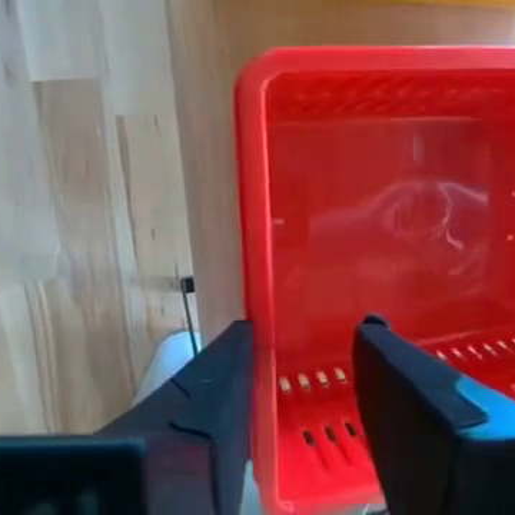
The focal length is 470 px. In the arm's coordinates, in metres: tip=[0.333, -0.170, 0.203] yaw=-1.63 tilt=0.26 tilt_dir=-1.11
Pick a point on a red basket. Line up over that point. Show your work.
Red basket: at (477, 179)
Going straight down, the gripper lands at: (204, 214)
Gap right in the image ~ 0.085 m
Gap up in the image ~ 0.033 m
Image right, in the arm's axes = (cos(yaw), sin(yaw)) = (cos(-1.63), sin(-1.63)) = (-0.059, -0.998)
Image up, in the arm's axes = (-sin(yaw), cos(yaw)) = (0.998, -0.059)
Move = gap right * image right + gap up * image up = 0.085 * (-0.059, -0.998) + 0.033 * (0.998, -0.059) = (0.028, -0.087) m
Target = tip + move = (0.333, -0.170) + (0.028, -0.087) = (0.361, -0.257) m
Length of the move = sqrt(0.028**2 + (-0.087)**2) = 0.091 m
Lined up before the move (within 0.02 m)? 0.091 >= 0.02, so no
